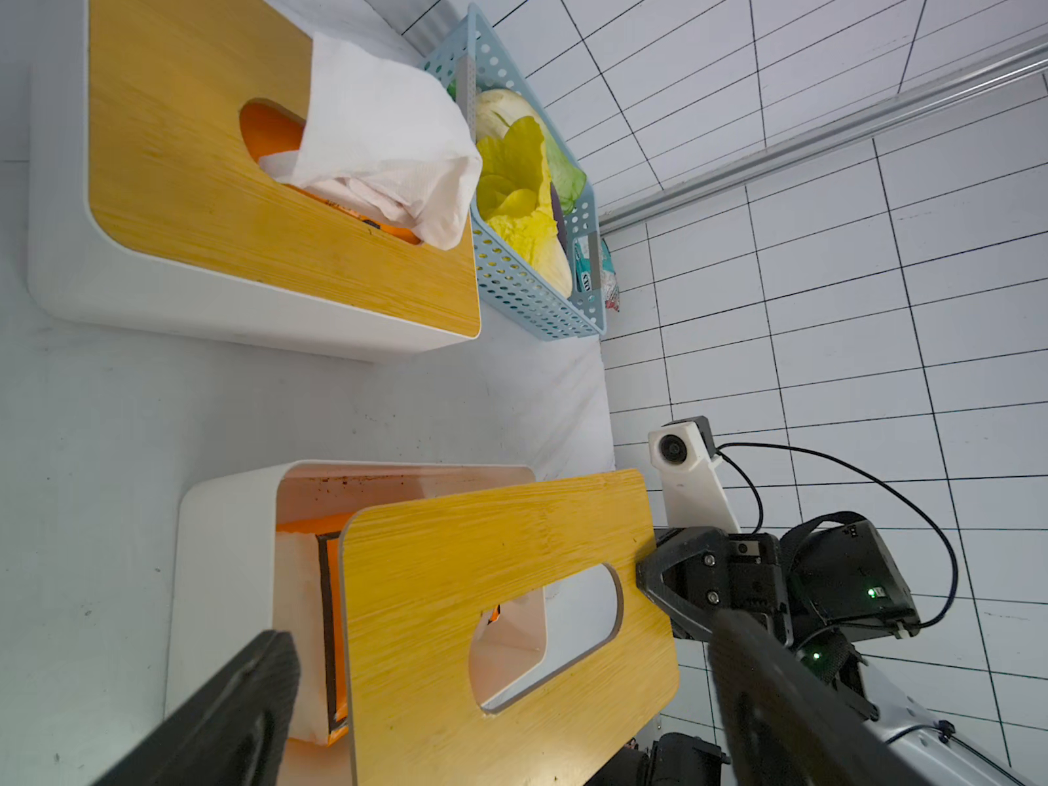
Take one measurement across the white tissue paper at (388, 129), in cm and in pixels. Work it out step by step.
Real size ≈ 6.8 cm
Endpoints: (355, 211), (414, 67)
Apparent size = √((414 - 355)² + (211 - 67)²) = 156 px
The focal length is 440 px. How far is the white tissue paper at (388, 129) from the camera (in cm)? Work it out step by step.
Depth = focal length · real size / apparent size = 440 · 6.8 / 156 = 19.2 cm
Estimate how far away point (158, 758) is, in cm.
6.2
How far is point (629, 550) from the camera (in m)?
0.256
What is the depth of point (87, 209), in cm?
13.6
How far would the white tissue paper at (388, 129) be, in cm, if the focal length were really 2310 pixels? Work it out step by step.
Depth = focal length · real size / apparent size = 2310 · 6.8 / 156 = 100.7 cm
